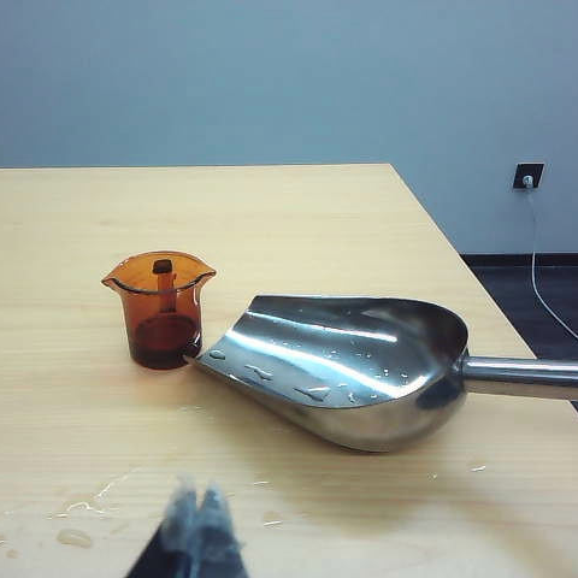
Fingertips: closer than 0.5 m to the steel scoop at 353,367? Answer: yes
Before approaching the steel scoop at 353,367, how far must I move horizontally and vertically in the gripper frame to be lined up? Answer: right by 0.066 m, down by 0.132 m
